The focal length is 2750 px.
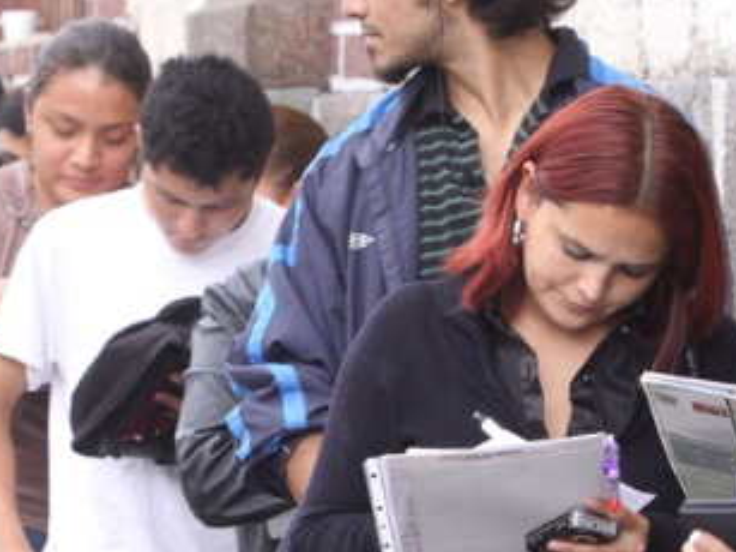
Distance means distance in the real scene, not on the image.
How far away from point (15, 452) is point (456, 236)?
65.0 inches

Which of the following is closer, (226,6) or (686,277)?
(686,277)

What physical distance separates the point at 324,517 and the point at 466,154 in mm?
633

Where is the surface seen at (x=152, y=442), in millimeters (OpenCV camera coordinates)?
(-359, 277, 4555)

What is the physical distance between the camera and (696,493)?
3.28 meters

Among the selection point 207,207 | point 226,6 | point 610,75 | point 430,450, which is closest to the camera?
point 430,450

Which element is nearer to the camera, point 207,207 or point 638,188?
point 638,188

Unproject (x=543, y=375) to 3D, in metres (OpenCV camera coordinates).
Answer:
(0.22, 0.13, 3.47)

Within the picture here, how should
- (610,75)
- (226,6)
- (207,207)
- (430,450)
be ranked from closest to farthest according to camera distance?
(430,450) → (610,75) → (207,207) → (226,6)

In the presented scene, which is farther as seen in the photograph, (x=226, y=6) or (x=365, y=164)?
(x=226, y=6)

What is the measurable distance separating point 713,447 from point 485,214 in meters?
0.47

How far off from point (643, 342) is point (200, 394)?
90 centimetres

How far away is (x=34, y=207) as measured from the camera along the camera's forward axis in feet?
18.1

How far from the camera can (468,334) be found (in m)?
3.44

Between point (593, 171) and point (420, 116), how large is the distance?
1.72ft

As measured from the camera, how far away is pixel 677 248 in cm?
345

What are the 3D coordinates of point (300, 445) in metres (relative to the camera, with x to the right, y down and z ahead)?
(-0.09, 0.23, 3.73)

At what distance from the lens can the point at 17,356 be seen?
15.7ft

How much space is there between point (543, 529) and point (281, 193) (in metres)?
1.93

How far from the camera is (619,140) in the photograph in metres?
3.41

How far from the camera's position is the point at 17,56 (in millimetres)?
10406

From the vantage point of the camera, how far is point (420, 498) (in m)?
3.22

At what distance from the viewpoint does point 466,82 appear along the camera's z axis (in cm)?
390
